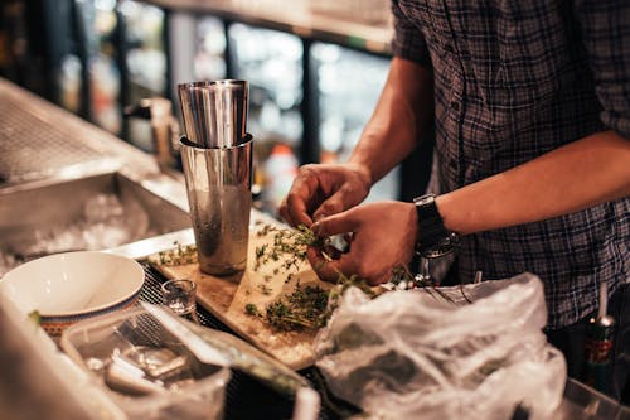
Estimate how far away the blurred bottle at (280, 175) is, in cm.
384.6
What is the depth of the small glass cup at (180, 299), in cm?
118.8
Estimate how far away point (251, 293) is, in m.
1.269
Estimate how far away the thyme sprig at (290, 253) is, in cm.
136.6
